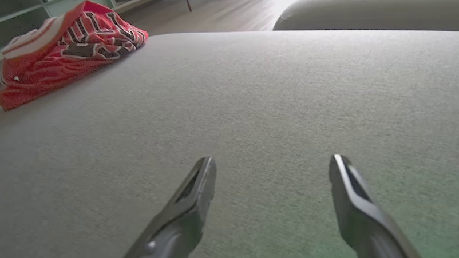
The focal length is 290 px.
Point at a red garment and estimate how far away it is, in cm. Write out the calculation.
Location: (85, 39)
Opposite edges: (0, 78), (123, 20)
Apparent size = √((123 − 0)² + (78 − 20)²) = 136 px
Actual size ≈ 18.0 cm
Distance = focal length × actual size ÷ apparent size = 290 × 18.0 ÷ 136 = 38.4 cm
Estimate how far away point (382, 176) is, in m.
0.152
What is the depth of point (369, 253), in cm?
7.2
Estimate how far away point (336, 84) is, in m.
0.233
